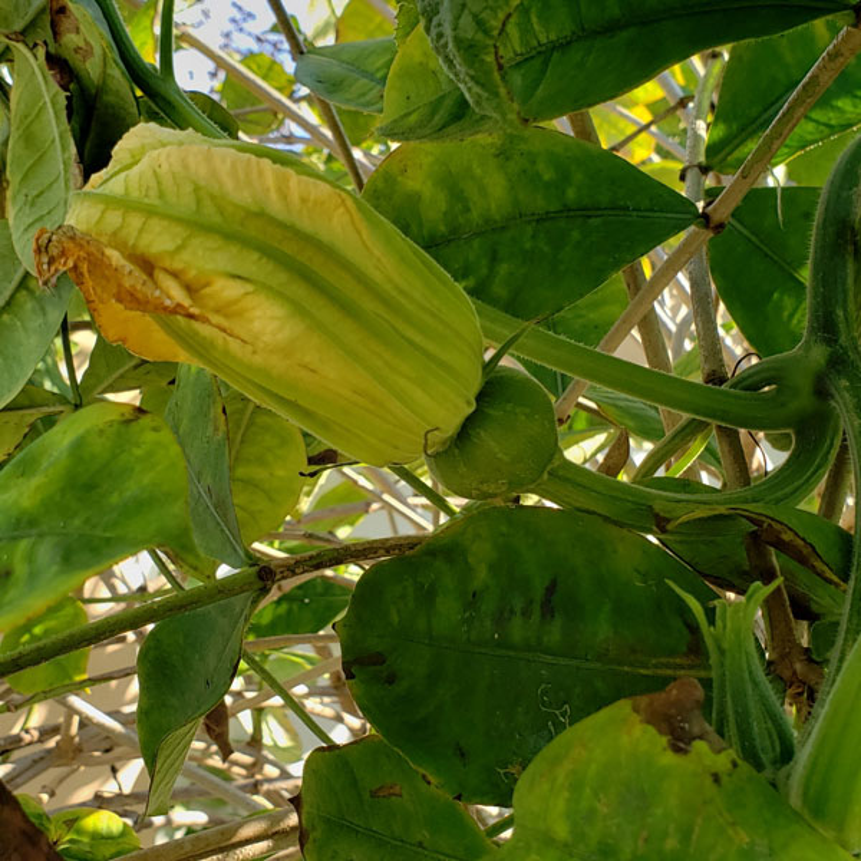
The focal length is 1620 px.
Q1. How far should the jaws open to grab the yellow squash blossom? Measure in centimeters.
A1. 5.2 centimetres

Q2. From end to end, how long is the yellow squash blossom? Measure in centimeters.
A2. 10.4 centimetres

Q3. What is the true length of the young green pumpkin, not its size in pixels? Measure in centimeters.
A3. 3.6 centimetres

